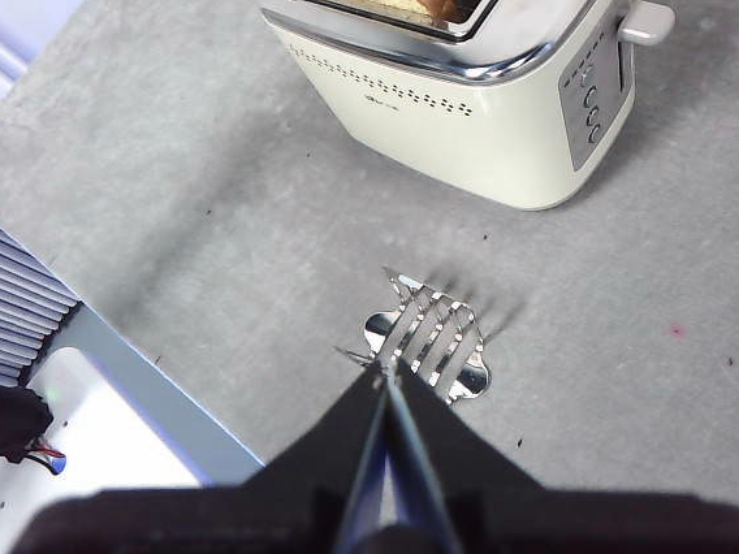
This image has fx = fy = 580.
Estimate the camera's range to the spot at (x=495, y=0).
about 33.1 centimeters

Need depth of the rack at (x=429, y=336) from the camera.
about 46.5 centimeters

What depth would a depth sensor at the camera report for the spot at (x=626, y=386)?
about 39.7 centimeters

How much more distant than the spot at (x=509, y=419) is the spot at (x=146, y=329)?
about 16.3 centimeters

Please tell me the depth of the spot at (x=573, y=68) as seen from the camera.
about 33.5 centimeters

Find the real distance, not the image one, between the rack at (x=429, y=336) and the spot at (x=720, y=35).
about 33.7 centimeters

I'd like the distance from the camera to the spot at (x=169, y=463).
about 52.4 centimeters

